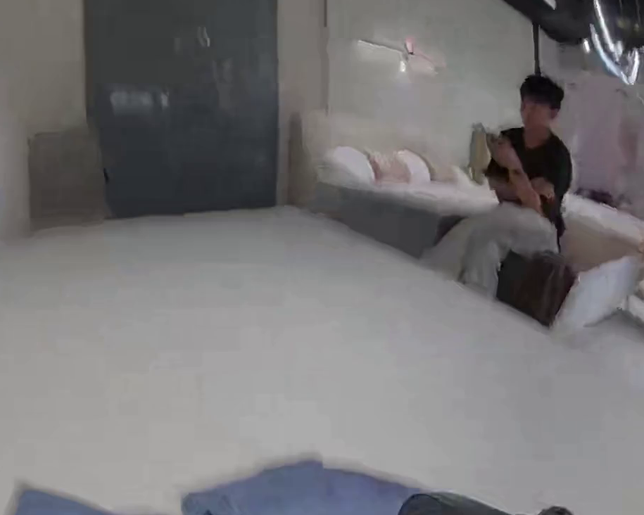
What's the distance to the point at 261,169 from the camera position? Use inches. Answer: about 122.8 inches
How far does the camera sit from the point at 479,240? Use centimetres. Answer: about 156.6 centimetres
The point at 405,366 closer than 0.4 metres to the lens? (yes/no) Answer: no
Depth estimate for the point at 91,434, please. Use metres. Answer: about 0.327 metres
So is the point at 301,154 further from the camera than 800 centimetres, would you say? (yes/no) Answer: no
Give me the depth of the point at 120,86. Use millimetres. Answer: about 2311 millimetres
